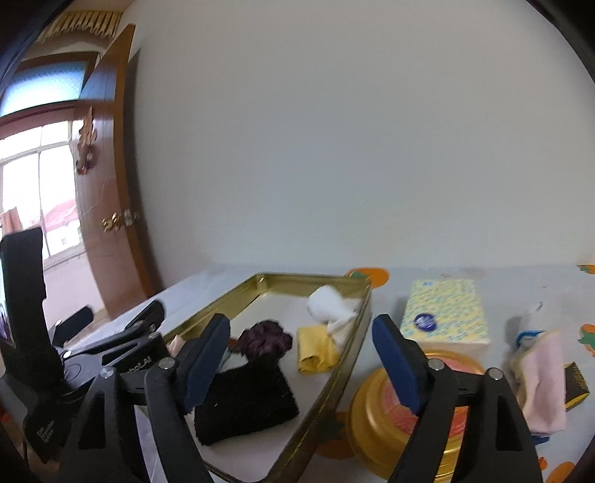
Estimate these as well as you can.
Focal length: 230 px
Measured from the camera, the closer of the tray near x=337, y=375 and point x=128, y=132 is the tray near x=337, y=375.
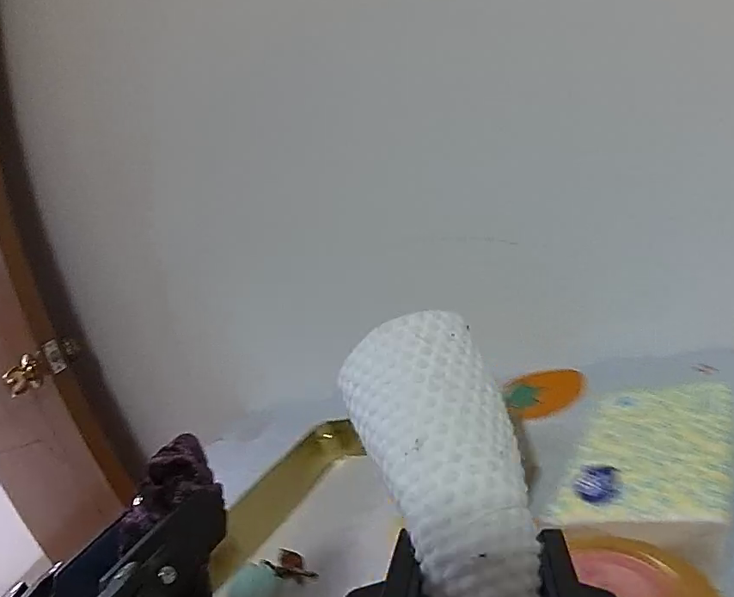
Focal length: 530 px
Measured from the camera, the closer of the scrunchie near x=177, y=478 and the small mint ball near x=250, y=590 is the scrunchie.
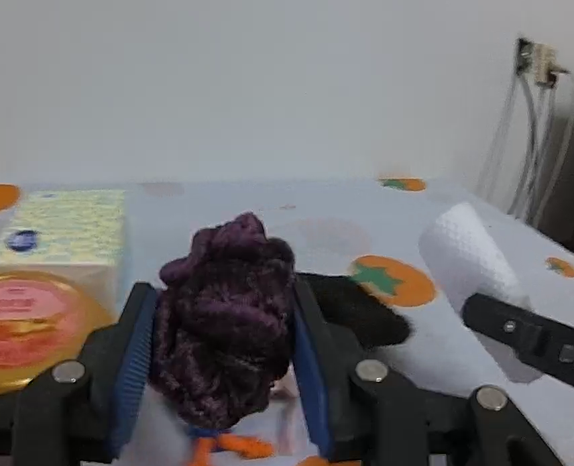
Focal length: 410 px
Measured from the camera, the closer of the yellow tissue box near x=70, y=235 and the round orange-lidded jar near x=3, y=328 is the round orange-lidded jar.
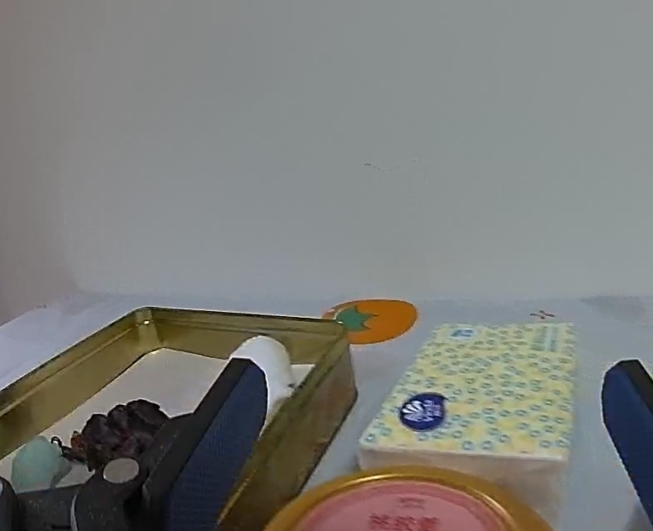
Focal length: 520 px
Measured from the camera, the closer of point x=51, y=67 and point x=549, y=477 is point x=549, y=477.
